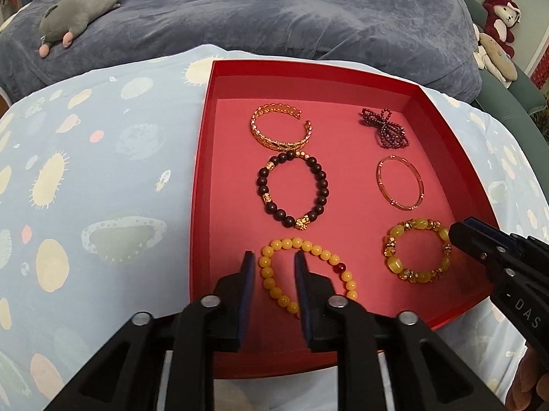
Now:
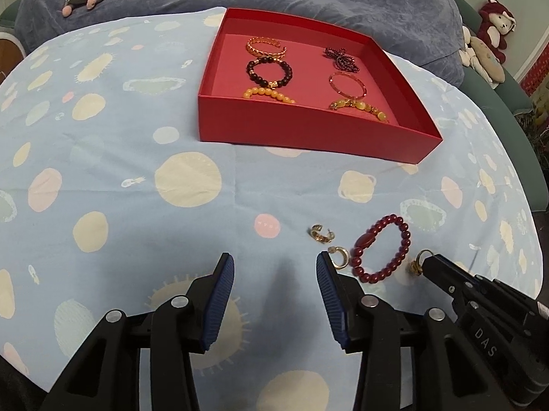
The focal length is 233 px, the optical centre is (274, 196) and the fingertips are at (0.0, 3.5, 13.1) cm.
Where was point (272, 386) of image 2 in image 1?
out of view
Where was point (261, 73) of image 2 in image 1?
[281, 193]
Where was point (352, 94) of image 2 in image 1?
[408, 201]
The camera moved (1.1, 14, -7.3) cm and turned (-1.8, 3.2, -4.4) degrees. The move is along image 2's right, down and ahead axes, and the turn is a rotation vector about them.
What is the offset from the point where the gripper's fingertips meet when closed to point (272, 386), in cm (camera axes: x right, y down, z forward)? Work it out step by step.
Same point in image 1: out of view, so can't triangulate
Estimated depth ≈ 11.4 cm
Right of the camera ≈ -0.1 cm
Down from the camera ≈ 12.3 cm
Offset = (right, down, depth) − fingertips = (-0.1, 12.3, 11.4) − (0.0, 3.5, 13.1) = (-0.1, 8.8, -1.7) cm
Is that point where the fingertips would close? no
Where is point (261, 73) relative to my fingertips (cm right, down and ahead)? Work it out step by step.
Same point in image 1: (281, 193)
Lens distortion: too large to triangulate
Estimated depth ≈ 25.4 cm
Right of the camera ≈ -1.5 cm
Down from the camera ≈ -15.0 cm
Offset = (right, down, depth) − fingertips = (-1.5, -15.0, 25.4) − (0.0, 3.5, 13.1) = (-1.5, -18.5, 12.3) cm
Is that point where the fingertips would close? no
